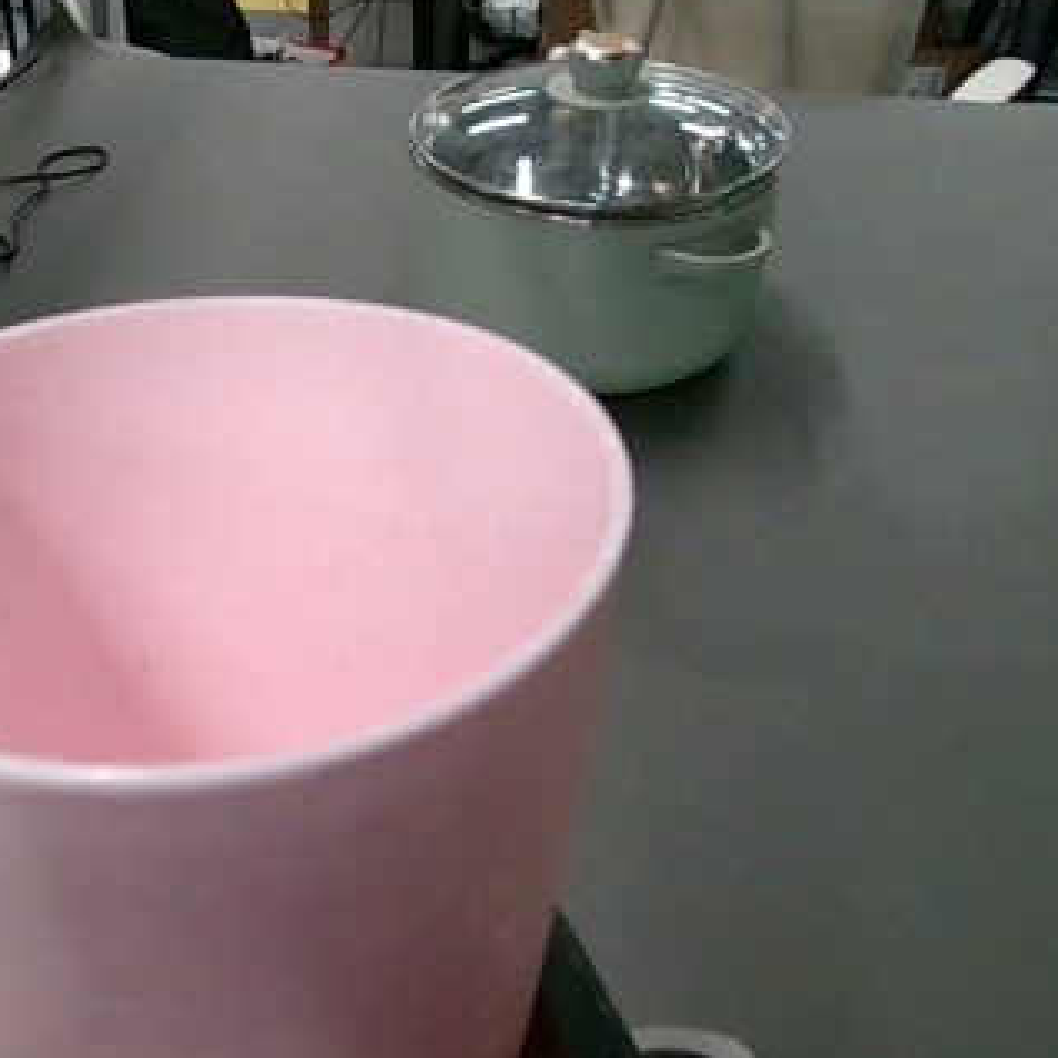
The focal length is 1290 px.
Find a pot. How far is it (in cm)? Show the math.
Pixel: (600, 197)
Edges: (410, 133), (759, 274)
Size in the image = sqrt((759 - 410)^2 + (274 - 133)^2) = 376 px
Physical size ≈ 23.3 cm
Distance = focal length * physical size / size in the image = 1290 * 23.3 / 376 = 79.9 cm
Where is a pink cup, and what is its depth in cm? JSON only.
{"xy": [177, 627], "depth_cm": 14.5}
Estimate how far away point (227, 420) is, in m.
0.13
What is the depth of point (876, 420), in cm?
82.1
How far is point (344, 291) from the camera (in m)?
0.94
